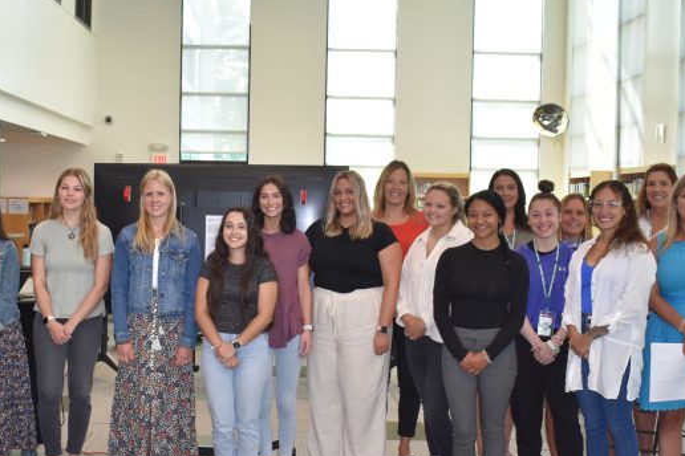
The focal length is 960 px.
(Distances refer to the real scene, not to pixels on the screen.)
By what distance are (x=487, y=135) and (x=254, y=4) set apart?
171 inches

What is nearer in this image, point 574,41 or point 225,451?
point 225,451

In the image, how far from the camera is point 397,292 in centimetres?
464

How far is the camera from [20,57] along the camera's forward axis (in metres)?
10.9

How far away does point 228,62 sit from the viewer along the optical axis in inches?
623

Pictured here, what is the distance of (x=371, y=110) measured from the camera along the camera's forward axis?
16.0 meters

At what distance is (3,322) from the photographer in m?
4.47

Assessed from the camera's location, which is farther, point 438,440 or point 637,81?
point 637,81

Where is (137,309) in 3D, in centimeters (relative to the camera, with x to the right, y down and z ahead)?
(-97, 39, 447)

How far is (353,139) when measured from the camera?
15.9m

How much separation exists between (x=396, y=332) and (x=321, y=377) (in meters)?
0.59

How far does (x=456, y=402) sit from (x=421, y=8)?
40.9ft

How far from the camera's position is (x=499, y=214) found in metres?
4.47

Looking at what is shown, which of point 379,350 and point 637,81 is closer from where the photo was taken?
point 379,350

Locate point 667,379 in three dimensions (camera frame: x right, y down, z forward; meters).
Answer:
(1.31, 0.62, 4.06)

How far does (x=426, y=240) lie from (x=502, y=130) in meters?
11.7

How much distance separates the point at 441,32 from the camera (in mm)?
15991

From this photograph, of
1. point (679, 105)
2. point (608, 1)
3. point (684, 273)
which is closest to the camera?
point (684, 273)

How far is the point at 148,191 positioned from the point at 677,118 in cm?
875

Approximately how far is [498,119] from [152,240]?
12271mm

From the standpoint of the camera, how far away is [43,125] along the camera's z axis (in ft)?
41.5

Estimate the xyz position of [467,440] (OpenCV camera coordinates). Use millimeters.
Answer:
(549, 943, 4298)

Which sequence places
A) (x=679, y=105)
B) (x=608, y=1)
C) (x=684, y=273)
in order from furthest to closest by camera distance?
(x=608, y=1) > (x=679, y=105) > (x=684, y=273)
